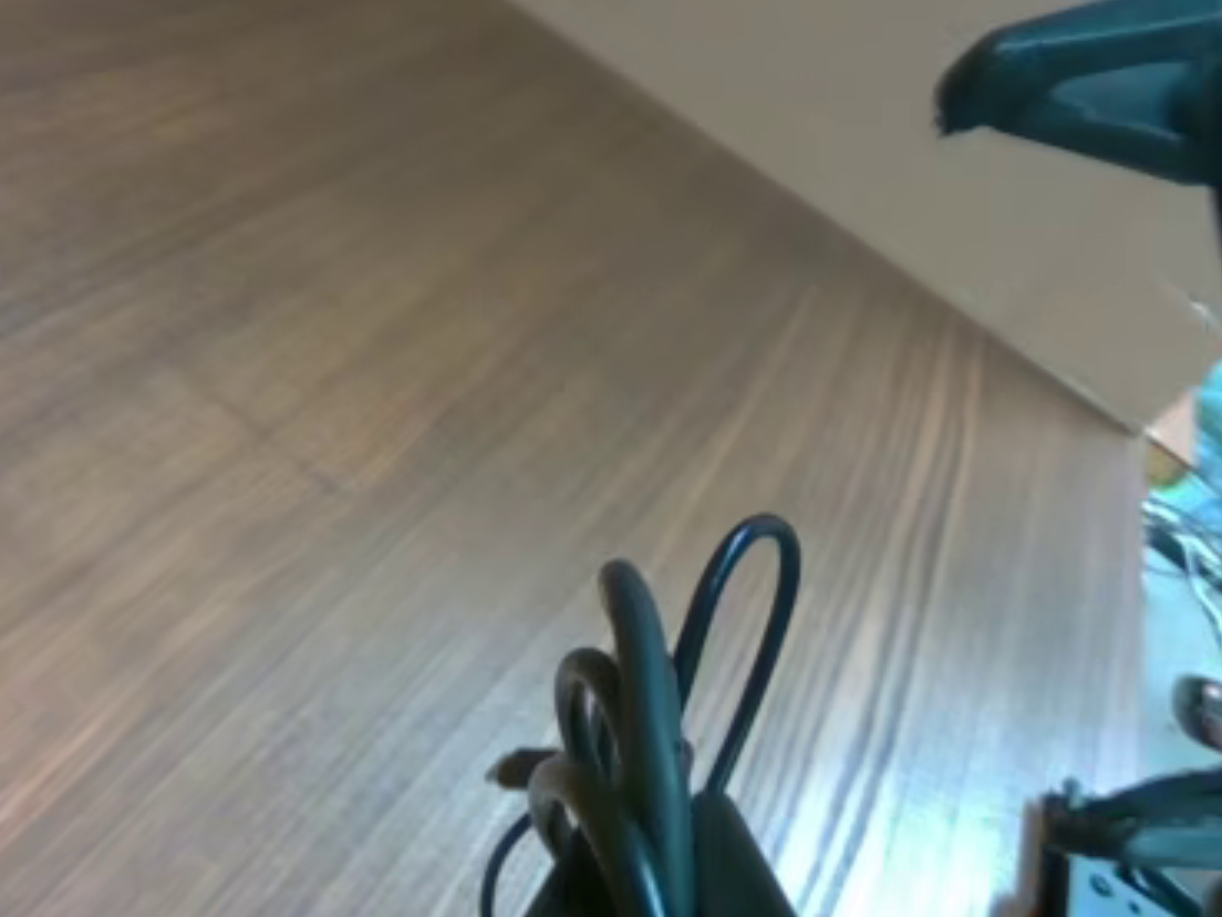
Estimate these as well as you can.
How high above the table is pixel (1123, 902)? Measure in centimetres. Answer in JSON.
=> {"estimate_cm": 3.0}
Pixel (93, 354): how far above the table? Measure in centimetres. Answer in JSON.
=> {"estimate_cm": 0.0}
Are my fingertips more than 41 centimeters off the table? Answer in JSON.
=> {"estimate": false}
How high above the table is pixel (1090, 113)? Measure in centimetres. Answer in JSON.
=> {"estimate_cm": 31.8}
